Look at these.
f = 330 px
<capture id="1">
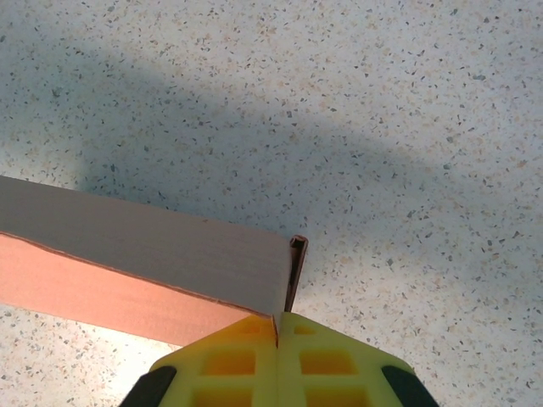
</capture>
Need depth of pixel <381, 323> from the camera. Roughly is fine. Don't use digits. one hundred ninety-five millimetres
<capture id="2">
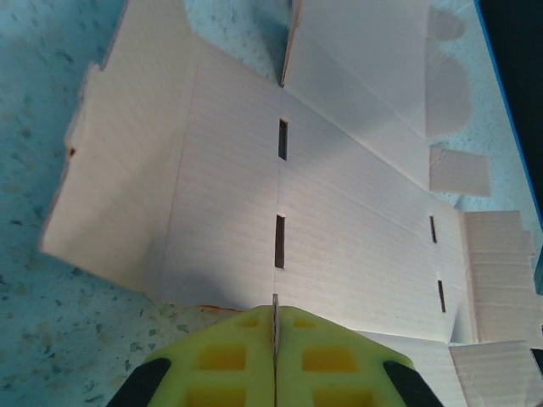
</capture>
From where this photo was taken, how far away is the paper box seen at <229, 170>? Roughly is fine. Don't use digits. one hundred twenty-two millimetres
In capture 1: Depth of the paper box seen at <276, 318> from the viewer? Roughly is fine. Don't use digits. seventy-nine millimetres
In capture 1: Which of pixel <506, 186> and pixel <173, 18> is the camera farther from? pixel <173, 18>
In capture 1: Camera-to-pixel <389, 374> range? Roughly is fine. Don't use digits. sixty millimetres
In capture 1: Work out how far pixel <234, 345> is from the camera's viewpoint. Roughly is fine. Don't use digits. seventy-two millimetres
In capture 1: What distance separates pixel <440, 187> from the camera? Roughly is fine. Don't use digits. two hundred one millimetres
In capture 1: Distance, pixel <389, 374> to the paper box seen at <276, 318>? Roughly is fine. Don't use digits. twenty-eight millimetres
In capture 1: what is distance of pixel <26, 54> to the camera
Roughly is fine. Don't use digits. two hundred forty-one millimetres
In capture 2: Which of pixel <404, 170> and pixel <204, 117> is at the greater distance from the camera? pixel <404, 170>
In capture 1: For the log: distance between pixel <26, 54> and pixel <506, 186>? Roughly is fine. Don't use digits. three hundred thirty-nine millimetres
